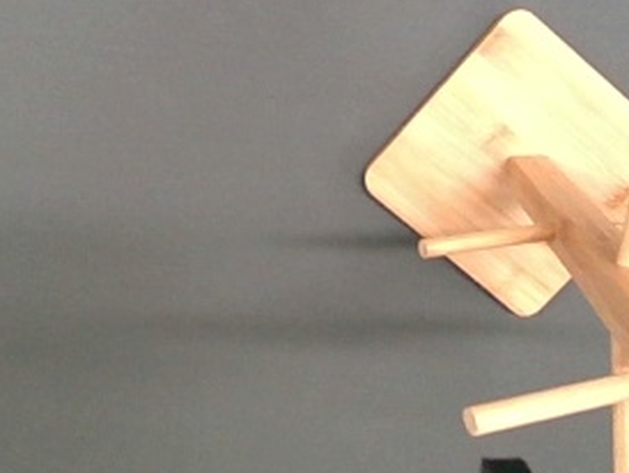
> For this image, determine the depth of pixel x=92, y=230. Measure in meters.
0.639 m.
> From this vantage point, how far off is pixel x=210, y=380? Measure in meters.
0.673 m.
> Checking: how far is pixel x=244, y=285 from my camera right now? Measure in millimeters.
651 mm.
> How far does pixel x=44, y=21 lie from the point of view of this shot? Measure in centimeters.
59.4 cm.
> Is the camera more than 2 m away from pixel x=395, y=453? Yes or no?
No.
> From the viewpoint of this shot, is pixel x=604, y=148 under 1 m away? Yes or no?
Yes.
